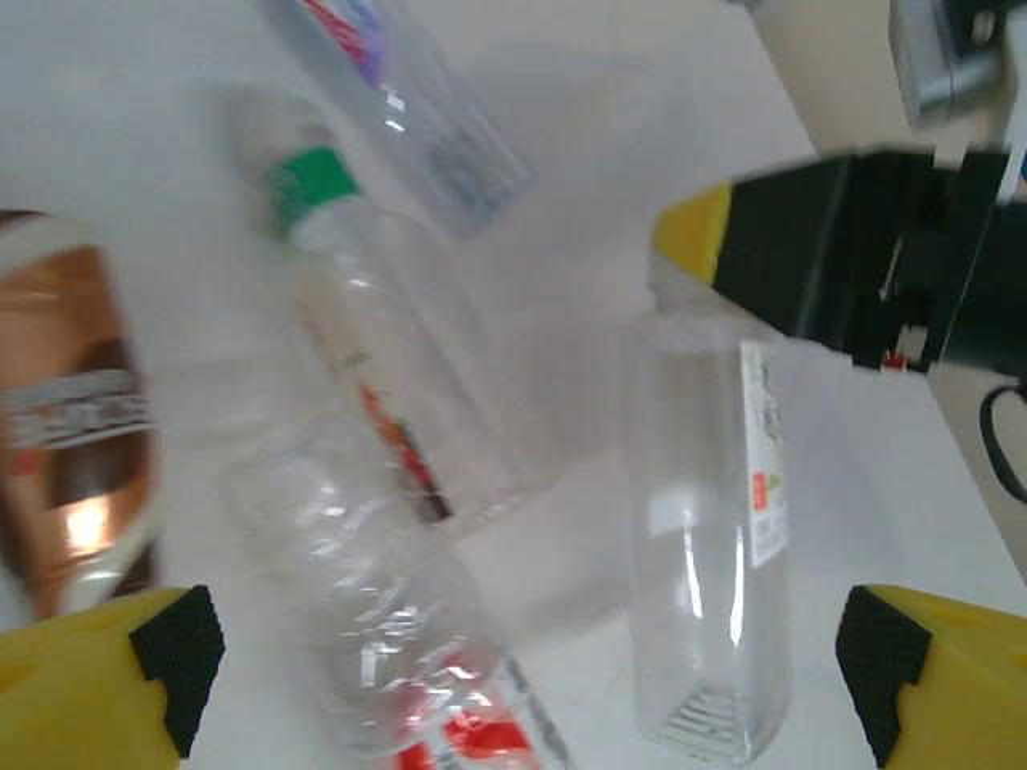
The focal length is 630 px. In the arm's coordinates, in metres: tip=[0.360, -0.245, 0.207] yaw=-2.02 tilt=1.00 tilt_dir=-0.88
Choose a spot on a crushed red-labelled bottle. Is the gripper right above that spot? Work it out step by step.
Crushed red-labelled bottle: at (401, 642)
Going straight down, the gripper lands at: (261, 650)
Gap right in the picture ≈ 0.033 m
Gap up in the picture ≈ 0.001 m
Picture right, in the arm's axes = (cos(yaw), sin(yaw)) = (cos(-2.02), sin(-2.02)) = (-0.434, -0.901)
Picture up, in the arm's axes = (-sin(yaw), cos(yaw)) = (0.901, -0.434)
Move = gap right × picture right + gap up × picture up = 0.033 × (-0.434, -0.901) + 0.001 × (0.901, -0.434) = (-0.013, -0.030) m
Goal = tip + move = (0.360, -0.245) + (-0.013, -0.030) = (0.347, -0.275) m
Length of the move = √((-0.013)² + (-0.030)²) = 0.033 m
Lined up (within 0.02 m)? 0.033 ≥ 0.02, so no
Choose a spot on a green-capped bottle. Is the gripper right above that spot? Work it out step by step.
Green-capped bottle: at (369, 321)
Going straight down, the gripper lands at: (261, 650)
Gap right in the picture ≈ 0.011 m
Gap up in the picture ≈ 0.117 m
Picture right, in the arm's axes = (cos(yaw), sin(yaw)) = (cos(-2.02), sin(-2.02)) = (-0.434, -0.901)
Picture up, in the arm's axes = (-sin(yaw), cos(yaw)) = (0.901, -0.434)
Move = gap right × picture right + gap up × picture up = 0.011 × (-0.434, -0.901) + 0.117 × (0.901, -0.434) = (0.101, -0.061) m
Goal = tip + move = (0.360, -0.245) + (0.101, -0.061) = (0.461, -0.306) m
Length of the move = √(0.101² + (-0.061)²) = 0.118 m
Lined up (within 0.02 m)? 0.118 ≥ 0.02, so no
